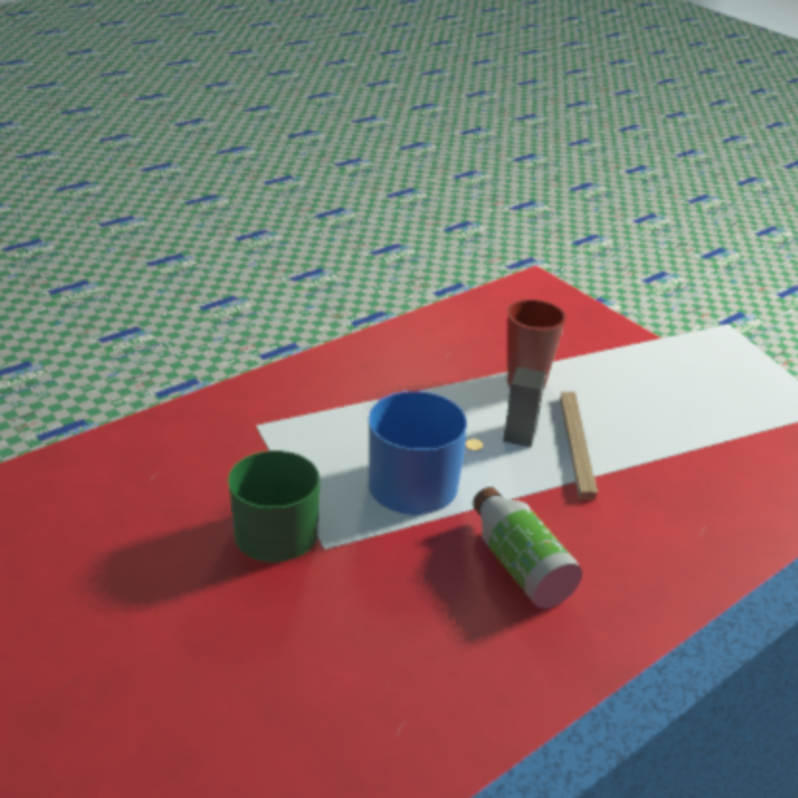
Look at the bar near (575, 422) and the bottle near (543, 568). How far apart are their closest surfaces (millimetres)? 86
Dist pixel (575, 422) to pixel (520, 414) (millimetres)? 83
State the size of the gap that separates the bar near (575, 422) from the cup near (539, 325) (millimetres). 23
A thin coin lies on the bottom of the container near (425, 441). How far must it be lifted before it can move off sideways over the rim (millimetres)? 77
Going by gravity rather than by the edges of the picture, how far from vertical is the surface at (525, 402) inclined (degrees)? 1
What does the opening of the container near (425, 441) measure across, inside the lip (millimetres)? 96
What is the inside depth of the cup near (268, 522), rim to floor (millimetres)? 65
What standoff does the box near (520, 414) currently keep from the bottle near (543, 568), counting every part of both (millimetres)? 120
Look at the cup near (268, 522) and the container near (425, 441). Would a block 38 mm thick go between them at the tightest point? yes
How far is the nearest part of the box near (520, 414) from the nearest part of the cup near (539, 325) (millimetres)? 56
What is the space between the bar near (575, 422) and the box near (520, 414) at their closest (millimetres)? 33
